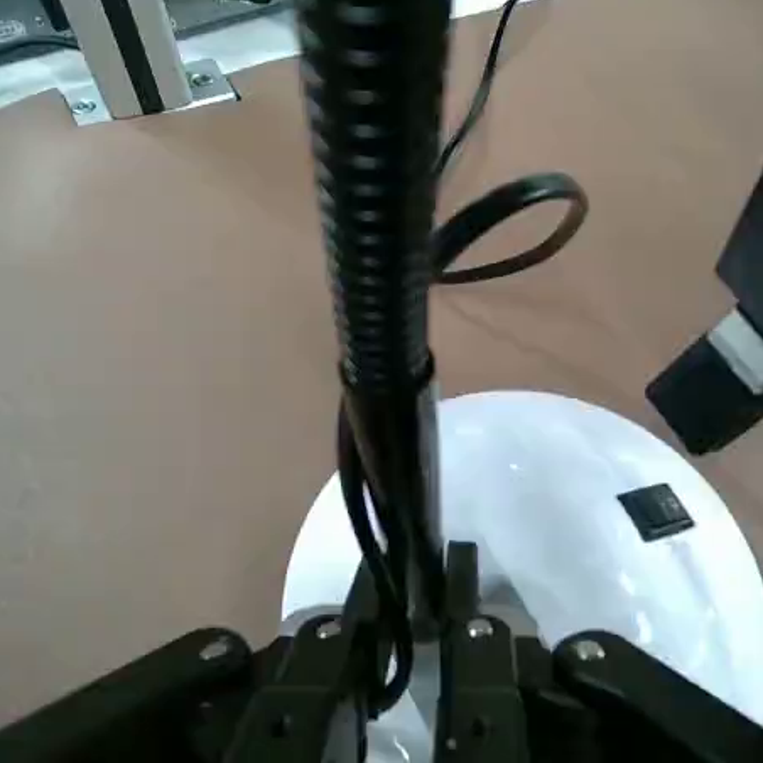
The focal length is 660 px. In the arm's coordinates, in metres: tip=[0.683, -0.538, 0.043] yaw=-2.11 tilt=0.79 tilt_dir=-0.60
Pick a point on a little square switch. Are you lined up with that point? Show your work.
Little square switch: at (649, 508)
Where the gripper would land if lowered vertically: (424, 579)
Offset right in the picture ≈ 0.067 m
Offset up in the picture ≈ 0.034 m
Picture right, in the arm's axes = (cos(yaw), sin(yaw)) = (cos(-2.11), sin(-2.11)) = (-0.513, -0.858)
Picture up, in the arm's axes = (-sin(yaw), cos(yaw)) = (0.858, -0.513)
Move = offset right × picture right + offset up × picture up = 0.067 × (-0.513, -0.858) + 0.034 × (0.858, -0.513) = (-0.005, -0.075) m
New position = tip + move = (0.683, -0.538) + (-0.005, -0.075) = (0.678, -0.613) m
Distance to move = √((-0.005)² + (-0.075)²) = 0.075 m
Lined up (within 0.02 m)? 0.075 ≥ 0.02, so no
